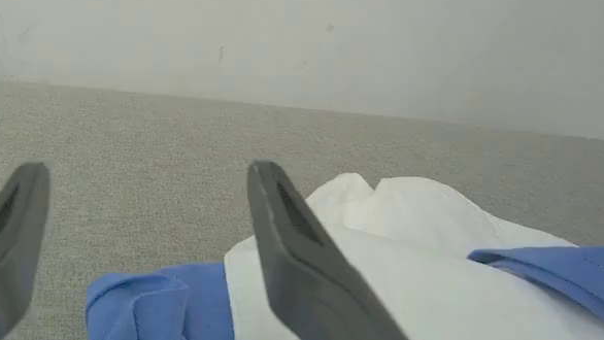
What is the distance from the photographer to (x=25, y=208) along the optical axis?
0.080 meters

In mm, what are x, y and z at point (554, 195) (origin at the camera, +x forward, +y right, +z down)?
(435, 180, 16)

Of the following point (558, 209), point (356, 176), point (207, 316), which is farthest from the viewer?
point (558, 209)

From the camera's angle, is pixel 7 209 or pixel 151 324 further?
pixel 151 324

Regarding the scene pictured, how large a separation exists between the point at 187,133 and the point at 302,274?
12.07 inches

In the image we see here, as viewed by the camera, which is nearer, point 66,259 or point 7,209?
point 7,209

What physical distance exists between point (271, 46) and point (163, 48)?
13.0 cm

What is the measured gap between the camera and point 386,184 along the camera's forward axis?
1.132ft

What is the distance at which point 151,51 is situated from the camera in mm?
563

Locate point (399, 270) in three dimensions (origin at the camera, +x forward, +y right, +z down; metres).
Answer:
(0.272, 0.044, 0.048)

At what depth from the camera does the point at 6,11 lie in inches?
19.00

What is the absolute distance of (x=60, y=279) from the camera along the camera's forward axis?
22.5cm

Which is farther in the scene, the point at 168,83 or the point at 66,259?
the point at 168,83

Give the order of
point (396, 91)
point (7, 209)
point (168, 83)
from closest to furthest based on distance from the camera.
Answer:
point (7, 209)
point (168, 83)
point (396, 91)

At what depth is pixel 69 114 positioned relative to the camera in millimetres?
353

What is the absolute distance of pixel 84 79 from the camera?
558 millimetres

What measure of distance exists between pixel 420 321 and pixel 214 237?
0.341 ft

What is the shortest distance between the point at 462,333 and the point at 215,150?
0.186m

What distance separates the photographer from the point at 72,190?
279mm

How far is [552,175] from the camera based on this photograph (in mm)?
471

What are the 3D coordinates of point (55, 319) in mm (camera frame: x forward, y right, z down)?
(208, -104, 66)

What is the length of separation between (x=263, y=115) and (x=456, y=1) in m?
0.333

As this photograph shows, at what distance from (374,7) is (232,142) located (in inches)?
12.61
